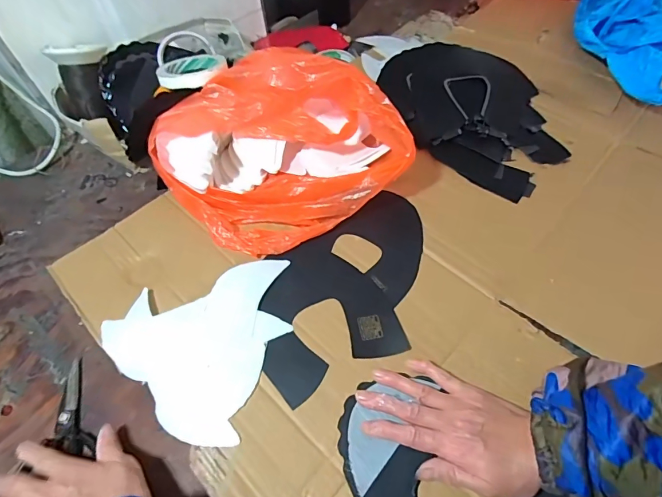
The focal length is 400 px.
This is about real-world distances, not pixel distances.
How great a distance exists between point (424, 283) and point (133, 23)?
646 mm

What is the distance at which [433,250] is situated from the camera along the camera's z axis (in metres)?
0.531

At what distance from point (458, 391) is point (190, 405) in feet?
0.909

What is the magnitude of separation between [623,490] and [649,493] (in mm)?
17

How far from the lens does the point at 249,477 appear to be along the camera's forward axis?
0.385 m

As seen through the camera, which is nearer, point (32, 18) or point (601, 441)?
point (601, 441)

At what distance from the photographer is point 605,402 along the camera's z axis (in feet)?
1.103

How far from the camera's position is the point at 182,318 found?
18.42 inches

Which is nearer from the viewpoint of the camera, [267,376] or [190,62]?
[267,376]

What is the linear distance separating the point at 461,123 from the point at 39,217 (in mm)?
649

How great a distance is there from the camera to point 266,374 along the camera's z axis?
0.441m

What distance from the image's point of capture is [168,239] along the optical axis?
557mm

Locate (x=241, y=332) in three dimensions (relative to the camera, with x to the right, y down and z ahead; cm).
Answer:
(-10.4, 9.7, 46.4)

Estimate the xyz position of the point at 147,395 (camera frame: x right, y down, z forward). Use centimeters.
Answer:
(-19.9, 16.0, 43.6)

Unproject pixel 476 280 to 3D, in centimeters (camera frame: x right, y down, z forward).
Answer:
(18.4, 4.0, 50.8)

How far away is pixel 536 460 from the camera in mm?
349

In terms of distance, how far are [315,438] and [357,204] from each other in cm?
29.3

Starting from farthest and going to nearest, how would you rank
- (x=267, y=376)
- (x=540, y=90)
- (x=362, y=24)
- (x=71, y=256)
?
1. (x=362, y=24)
2. (x=540, y=90)
3. (x=71, y=256)
4. (x=267, y=376)

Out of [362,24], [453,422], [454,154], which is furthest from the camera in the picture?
[362,24]

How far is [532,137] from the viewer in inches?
24.85

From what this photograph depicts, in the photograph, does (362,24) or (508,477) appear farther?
(362,24)

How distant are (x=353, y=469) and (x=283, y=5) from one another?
157.4cm

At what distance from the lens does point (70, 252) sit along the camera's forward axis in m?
0.549
